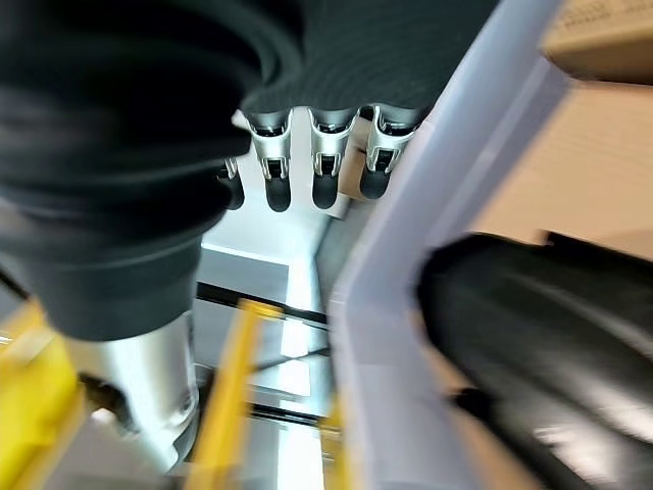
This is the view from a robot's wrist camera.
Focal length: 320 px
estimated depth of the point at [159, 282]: 67 mm
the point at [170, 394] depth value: 87 mm
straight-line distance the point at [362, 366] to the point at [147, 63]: 359 mm
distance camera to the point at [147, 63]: 46 mm
